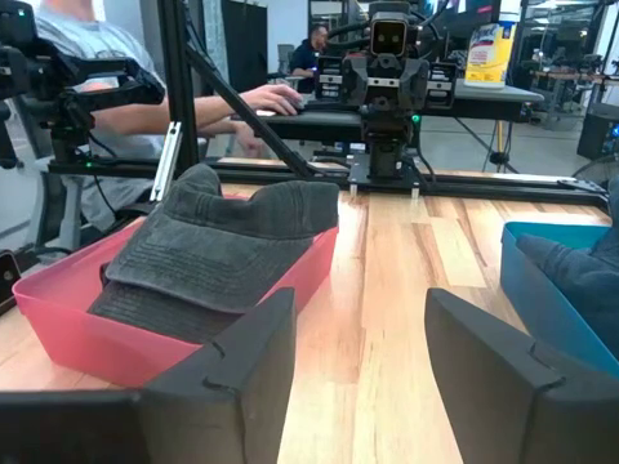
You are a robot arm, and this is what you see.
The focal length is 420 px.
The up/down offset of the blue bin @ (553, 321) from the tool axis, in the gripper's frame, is 12.5 cm down.
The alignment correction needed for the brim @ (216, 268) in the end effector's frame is 9.5 cm to the left and 8.2 cm down.
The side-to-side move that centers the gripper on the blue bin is 17.0 cm to the right.
